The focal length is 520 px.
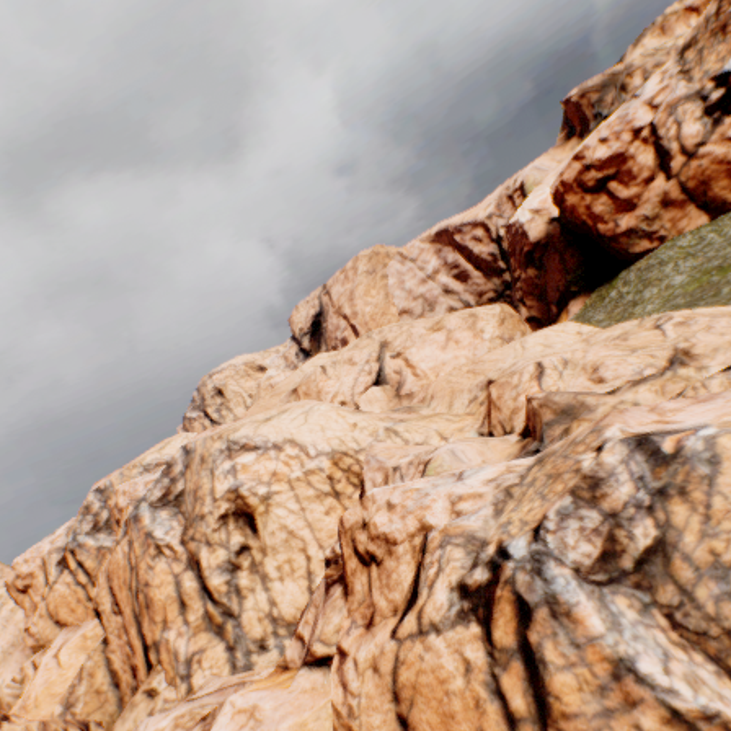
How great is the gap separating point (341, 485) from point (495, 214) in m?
53.1

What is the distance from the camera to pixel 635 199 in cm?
4440

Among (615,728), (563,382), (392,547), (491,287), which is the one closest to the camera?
(615,728)

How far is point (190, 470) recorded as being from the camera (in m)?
30.9

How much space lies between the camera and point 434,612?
9.74m

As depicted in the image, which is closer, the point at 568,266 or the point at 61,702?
the point at 61,702

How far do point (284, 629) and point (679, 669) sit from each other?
21477mm

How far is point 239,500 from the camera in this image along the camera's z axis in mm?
26967

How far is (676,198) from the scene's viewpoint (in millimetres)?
41059

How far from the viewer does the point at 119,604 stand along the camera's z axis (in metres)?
31.7

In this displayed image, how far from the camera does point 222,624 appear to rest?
25.1 metres

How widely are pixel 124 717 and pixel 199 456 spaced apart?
44.6ft

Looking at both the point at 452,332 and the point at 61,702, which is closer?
the point at 61,702

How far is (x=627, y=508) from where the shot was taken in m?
8.52

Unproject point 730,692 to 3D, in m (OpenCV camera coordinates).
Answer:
(4.80, 4.30, 6.24)

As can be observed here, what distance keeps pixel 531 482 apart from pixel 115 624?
105ft

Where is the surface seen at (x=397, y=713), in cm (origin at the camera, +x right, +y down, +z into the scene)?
(64, 697, 971)

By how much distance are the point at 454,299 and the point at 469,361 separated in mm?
39377

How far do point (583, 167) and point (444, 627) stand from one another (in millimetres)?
46569

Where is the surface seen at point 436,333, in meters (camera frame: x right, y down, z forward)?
(6.10, -2.50, 44.54)

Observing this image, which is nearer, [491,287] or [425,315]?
[491,287]

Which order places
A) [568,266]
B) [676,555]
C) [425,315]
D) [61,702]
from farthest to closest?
[425,315], [568,266], [61,702], [676,555]

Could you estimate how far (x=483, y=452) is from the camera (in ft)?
72.2
